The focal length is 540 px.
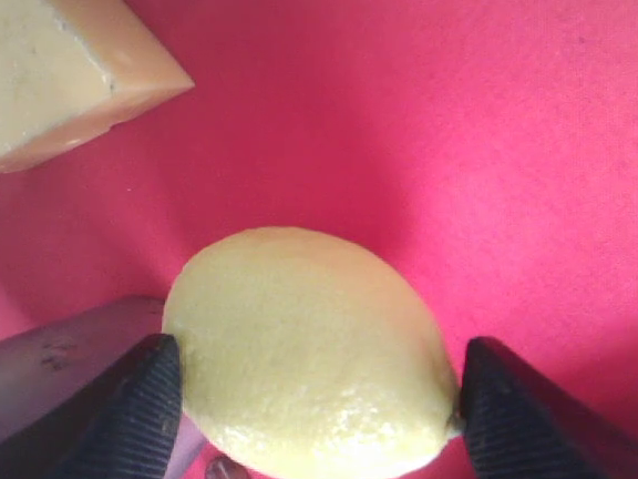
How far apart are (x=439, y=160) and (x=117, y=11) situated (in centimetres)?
9.4

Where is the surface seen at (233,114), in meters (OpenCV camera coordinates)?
(-0.024, -0.035, 0.151)

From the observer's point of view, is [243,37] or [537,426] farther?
[243,37]

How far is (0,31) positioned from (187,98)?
47 mm

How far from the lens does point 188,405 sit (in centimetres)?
8.7

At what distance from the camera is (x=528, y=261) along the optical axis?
135 millimetres

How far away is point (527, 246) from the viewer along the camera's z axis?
134 mm

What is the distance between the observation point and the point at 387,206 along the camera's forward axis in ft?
0.470

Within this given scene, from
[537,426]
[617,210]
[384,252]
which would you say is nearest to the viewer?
[537,426]

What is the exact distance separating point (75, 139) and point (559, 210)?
13.3cm

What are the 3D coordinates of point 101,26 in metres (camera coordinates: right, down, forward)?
(-0.054, -0.053, 0.134)

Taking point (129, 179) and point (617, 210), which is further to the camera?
point (129, 179)

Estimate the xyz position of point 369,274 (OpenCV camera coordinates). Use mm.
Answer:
(10, 7, 111)

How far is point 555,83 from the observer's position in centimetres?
12.3

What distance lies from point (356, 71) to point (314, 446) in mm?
89

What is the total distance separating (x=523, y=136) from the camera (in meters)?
0.128

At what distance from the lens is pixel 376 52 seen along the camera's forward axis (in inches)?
5.30

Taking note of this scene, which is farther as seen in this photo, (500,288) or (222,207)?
(222,207)

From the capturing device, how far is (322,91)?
0.464 ft

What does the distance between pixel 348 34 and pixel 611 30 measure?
0.193ft

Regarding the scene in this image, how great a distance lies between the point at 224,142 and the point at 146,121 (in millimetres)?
26

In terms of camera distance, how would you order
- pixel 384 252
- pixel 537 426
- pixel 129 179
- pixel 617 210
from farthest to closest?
pixel 129 179 → pixel 384 252 → pixel 617 210 → pixel 537 426

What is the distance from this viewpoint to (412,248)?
0.144 meters
